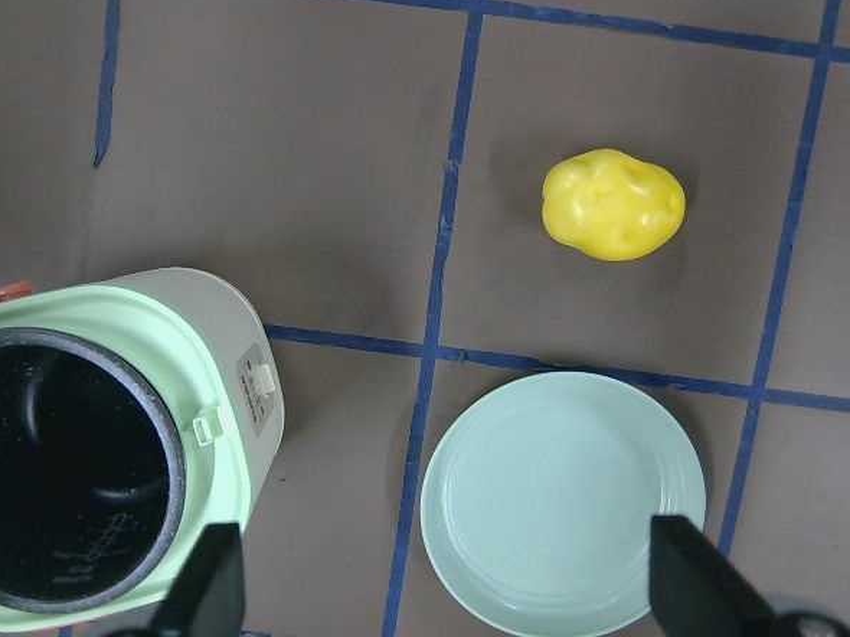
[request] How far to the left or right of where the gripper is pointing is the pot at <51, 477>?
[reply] 20.9 cm left
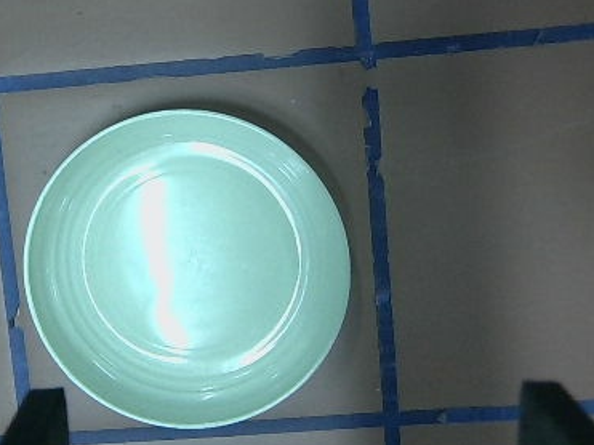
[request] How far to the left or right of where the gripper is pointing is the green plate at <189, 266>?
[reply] 3.9 cm left
